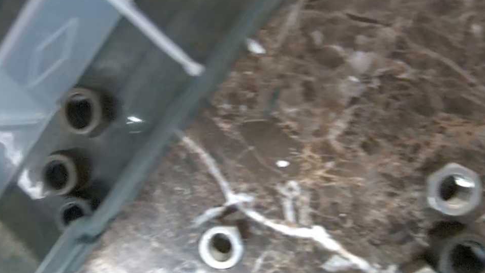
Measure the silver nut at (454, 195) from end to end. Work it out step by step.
Physical size ≈ 2.3 cm
Opposite edges: (454, 163), (454, 216)
Size in pixels = 216 − 163 = 53 px
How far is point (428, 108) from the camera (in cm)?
16.4
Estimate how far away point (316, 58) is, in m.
0.17
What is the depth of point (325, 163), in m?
0.17
